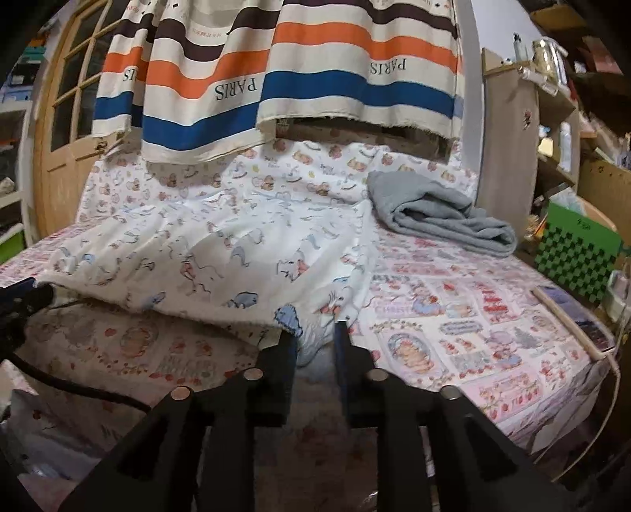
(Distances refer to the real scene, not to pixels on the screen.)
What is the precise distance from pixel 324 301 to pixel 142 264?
0.148 meters

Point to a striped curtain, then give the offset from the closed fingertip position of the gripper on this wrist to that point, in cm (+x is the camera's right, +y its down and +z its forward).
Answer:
(300, 75), offset (-3.4, -43.1, 26.1)

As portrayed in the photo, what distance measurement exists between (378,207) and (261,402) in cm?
38.9

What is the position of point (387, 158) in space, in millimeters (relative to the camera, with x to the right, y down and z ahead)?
(170, -255, 523)

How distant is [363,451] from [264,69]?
0.646 m

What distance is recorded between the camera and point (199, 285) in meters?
0.148

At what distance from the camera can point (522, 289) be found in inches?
8.39

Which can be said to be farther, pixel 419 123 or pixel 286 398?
pixel 419 123

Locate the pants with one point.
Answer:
[221,251]

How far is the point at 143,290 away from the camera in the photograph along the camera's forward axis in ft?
0.452

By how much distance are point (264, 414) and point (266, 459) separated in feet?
0.109

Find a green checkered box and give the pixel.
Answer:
(576, 251)

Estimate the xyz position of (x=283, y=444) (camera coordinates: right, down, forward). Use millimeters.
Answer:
(-13, 74, 79)

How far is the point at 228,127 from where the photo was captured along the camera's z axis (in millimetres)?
453

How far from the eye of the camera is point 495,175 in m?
0.466

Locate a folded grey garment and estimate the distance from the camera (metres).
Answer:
[438,213], 0.356 metres

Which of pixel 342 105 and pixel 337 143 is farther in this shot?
pixel 337 143

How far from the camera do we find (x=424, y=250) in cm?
29.4

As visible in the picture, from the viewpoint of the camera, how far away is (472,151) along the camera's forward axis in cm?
53.6

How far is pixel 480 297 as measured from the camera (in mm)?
191

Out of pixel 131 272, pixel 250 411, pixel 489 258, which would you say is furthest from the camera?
pixel 489 258
